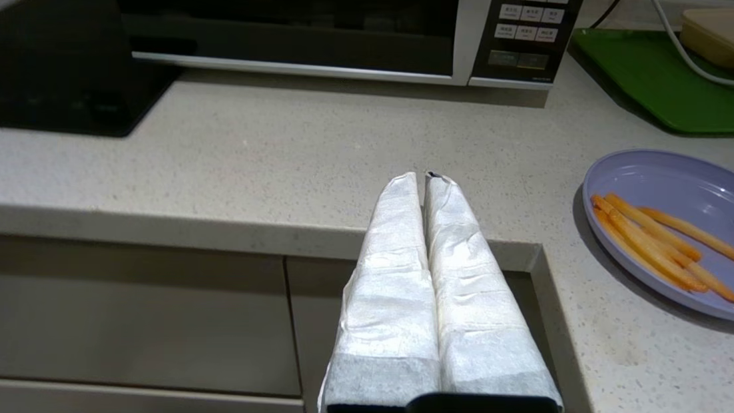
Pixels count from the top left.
<question>Camera distance of the plate located at x=703, y=230? Reply in plain English.</question>
<answer>The plate located at x=703, y=230 has a depth from the camera of 36.6 cm.</answer>
<question>Depth check: which is nearer the camera, the spot at x=673, y=365 or the spot at x=232, y=406? Reply in plain English.</question>
<answer>Of the spot at x=673, y=365 and the spot at x=232, y=406, the one in front from the camera's view is the spot at x=673, y=365.</answer>
<question>The plate located at x=703, y=230 and the spot at x=292, y=195: distance? Reply in plain English.</question>
<answer>The distance of the plate located at x=703, y=230 from the spot at x=292, y=195 is about 36.6 cm.</answer>
<question>Report the depth value at the spot at x=264, y=37. Reply in plain English.</question>
<answer>The picture puts the spot at x=264, y=37 at a depth of 46.5 cm.</answer>
<question>Can you tell how far the spot at x=292, y=195 is from the camera? Reply in plain English.</question>
<answer>The spot at x=292, y=195 has a depth from the camera of 37.8 cm.</answer>
